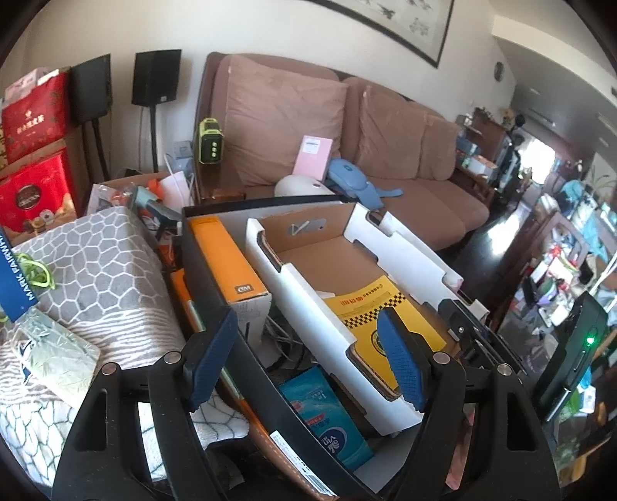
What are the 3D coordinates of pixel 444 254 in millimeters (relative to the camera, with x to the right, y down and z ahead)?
(1143, 48, 1724)

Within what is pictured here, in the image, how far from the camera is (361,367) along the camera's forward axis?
156mm

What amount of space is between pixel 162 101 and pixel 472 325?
3.411 feet

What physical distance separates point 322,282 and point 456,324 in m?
0.17

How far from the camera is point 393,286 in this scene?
0.29 meters

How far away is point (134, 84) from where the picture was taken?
552mm

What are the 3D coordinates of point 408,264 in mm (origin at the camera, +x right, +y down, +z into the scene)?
(138, 22, 299)

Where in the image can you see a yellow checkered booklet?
(378,305)

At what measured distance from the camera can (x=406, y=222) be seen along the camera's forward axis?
914 mm

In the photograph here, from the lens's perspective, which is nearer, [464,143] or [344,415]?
[344,415]

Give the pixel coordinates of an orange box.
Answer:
[228, 262]

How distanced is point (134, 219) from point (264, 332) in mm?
302

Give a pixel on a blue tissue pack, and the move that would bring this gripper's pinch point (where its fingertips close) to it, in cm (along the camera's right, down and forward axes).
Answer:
[328, 416], offset (2.1, 11.8, 4.6)

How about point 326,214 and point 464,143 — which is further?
point 464,143

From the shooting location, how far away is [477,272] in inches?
65.21

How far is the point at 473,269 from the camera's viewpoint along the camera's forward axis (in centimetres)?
167.3

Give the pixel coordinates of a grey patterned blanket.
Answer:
[100,277]

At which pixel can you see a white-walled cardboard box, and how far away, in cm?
[309,304], 18.5 cm

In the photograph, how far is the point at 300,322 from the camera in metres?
0.20

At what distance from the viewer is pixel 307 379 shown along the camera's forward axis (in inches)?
7.71

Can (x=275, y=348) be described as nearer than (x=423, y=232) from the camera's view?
Yes

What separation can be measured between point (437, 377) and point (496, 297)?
205.7 centimetres

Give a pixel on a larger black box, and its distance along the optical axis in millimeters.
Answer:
[210,285], 190 millimeters
